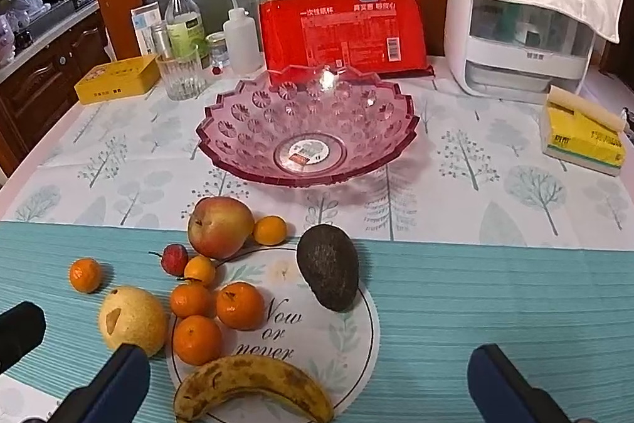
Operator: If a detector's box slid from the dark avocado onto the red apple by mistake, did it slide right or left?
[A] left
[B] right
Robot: [A]
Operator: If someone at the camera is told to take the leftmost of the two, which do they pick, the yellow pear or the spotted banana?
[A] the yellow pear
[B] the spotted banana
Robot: [A]
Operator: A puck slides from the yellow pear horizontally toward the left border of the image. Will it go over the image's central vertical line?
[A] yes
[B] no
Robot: [B]
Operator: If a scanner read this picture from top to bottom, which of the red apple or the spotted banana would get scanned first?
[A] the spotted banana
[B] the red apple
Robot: [B]
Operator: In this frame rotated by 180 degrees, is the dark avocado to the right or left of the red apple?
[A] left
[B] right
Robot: [A]
